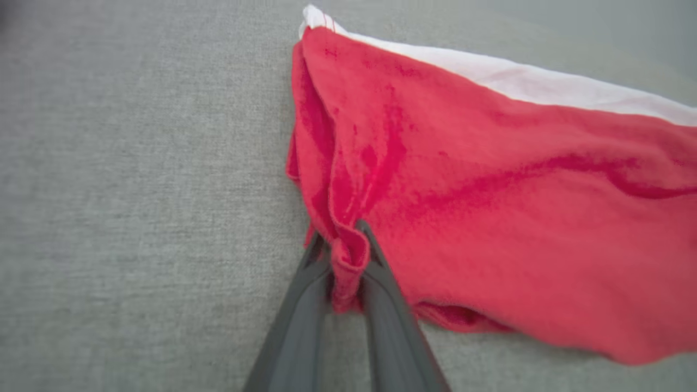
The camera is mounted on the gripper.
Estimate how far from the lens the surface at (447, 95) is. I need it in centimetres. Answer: That's 13.9 centimetres.
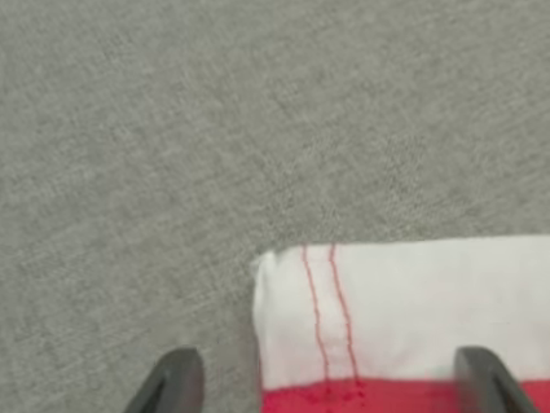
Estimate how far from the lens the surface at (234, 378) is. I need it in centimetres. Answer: That's 11.5 centimetres.
